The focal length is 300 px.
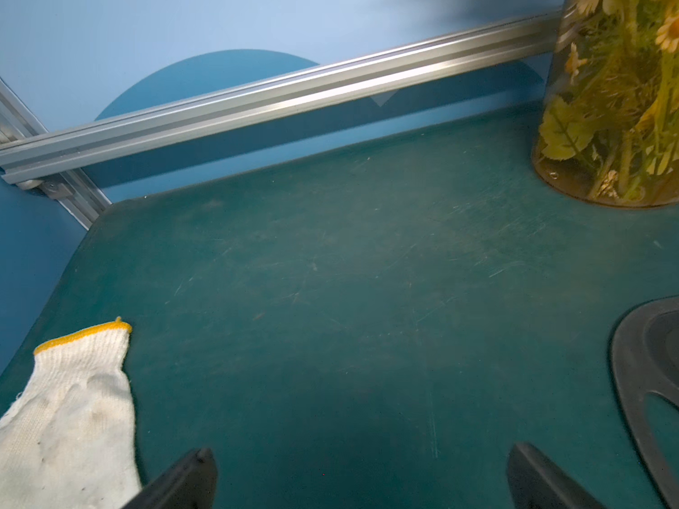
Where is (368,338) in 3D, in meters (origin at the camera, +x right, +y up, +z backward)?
(0.021, -0.056, -0.209)

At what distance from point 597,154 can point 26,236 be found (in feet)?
1.824

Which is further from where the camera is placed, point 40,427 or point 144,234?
point 144,234

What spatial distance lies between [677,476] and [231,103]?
431 mm

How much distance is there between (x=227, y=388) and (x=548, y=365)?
20.8cm

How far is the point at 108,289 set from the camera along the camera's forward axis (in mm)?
302

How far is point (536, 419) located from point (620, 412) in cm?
4.4

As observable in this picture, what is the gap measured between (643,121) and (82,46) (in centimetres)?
50.7

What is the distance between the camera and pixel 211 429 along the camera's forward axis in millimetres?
194

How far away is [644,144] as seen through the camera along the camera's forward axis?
207 millimetres

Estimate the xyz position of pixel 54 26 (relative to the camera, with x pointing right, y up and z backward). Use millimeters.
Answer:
(-276, 208, -333)

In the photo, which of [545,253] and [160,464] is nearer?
[160,464]

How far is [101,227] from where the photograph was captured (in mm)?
378

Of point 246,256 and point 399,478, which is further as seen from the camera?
point 246,256

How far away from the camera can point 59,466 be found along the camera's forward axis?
0.194m

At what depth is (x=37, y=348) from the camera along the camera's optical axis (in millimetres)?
277

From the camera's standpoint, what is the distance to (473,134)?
34.1cm

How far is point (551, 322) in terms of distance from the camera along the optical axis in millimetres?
188

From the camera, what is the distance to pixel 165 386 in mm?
221

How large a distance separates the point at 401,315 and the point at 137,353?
8.07 inches

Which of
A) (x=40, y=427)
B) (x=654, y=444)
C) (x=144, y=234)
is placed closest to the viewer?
(x=654, y=444)

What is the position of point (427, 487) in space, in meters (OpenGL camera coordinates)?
(0.046, -0.113, -0.148)

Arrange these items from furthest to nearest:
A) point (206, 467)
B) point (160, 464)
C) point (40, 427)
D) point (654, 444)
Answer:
point (40, 427) > point (160, 464) > point (654, 444) > point (206, 467)
